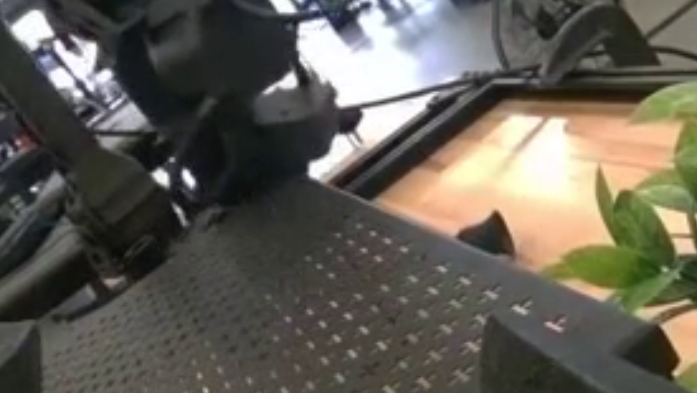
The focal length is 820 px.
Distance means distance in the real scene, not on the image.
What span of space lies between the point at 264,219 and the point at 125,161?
1.026 feet

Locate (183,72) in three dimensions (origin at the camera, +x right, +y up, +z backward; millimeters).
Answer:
(-96, 72, -467)

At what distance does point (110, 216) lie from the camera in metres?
0.70

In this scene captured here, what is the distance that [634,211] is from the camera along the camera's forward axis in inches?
10.10

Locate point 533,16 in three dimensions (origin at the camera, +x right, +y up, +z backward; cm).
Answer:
(61.6, 61.7, -299.7)

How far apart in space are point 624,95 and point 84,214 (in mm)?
445

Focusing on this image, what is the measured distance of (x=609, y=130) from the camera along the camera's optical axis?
638mm

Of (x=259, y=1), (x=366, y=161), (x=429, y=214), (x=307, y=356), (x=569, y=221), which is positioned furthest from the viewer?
(x=366, y=161)

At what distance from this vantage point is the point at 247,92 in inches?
18.50

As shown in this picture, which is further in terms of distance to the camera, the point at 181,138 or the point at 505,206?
the point at 505,206

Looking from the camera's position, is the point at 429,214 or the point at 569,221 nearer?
the point at 569,221

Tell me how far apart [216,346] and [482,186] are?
15.24 inches

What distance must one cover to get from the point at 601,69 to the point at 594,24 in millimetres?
59

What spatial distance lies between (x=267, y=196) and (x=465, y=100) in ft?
1.35

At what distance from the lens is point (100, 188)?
2.297ft

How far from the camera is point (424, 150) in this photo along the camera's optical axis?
82.4 cm

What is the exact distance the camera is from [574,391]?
9.1cm

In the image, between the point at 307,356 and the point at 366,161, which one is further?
the point at 366,161

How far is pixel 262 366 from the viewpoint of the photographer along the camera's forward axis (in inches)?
12.01

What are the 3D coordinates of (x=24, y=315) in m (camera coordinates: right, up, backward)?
(-0.484, -0.179, -1.163)

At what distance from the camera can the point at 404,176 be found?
0.81m

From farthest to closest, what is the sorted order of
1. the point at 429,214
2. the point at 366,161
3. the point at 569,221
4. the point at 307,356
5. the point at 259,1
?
1. the point at 366,161
2. the point at 429,214
3. the point at 569,221
4. the point at 259,1
5. the point at 307,356

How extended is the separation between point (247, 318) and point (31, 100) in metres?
0.43
